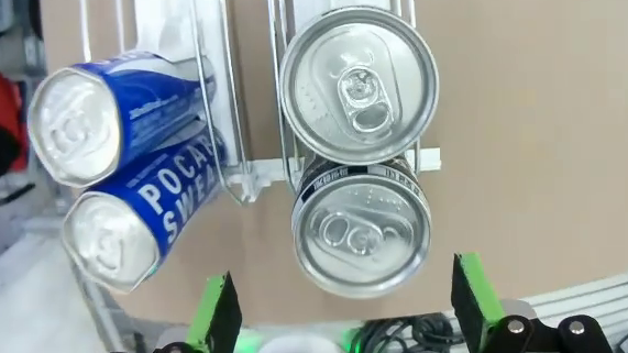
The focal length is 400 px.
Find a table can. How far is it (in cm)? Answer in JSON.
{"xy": [361, 218], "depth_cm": 14.7}
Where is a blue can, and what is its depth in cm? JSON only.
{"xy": [123, 224], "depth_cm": 15.6}
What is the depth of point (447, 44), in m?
0.267
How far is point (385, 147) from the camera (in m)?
0.139
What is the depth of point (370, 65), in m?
0.133
